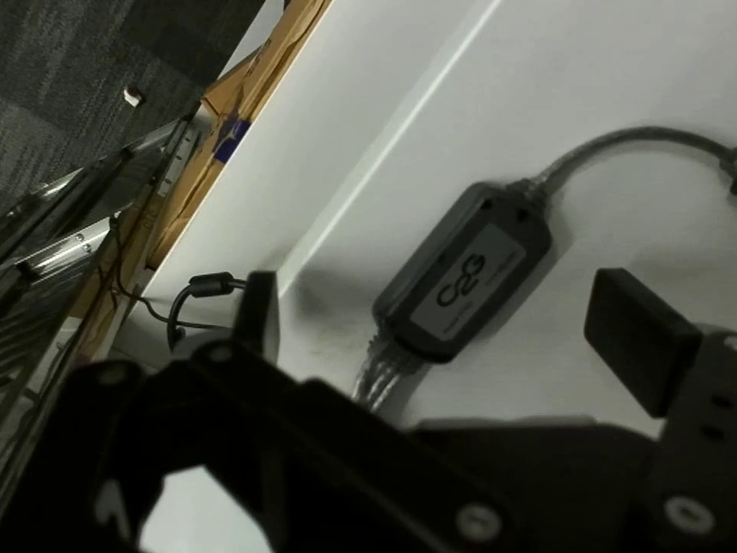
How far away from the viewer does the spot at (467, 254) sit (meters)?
Approximately 0.151 m.
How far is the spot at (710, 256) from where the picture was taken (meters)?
Estimated at 0.177 m.
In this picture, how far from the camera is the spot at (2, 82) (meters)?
Estimated at 1.333 m.
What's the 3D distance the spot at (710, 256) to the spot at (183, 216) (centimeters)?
Roughly 49.4 cm in a straight line.
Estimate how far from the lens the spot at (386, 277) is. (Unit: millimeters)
The camera is 159 mm from the spot at (386, 277).
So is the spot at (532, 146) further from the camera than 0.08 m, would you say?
yes
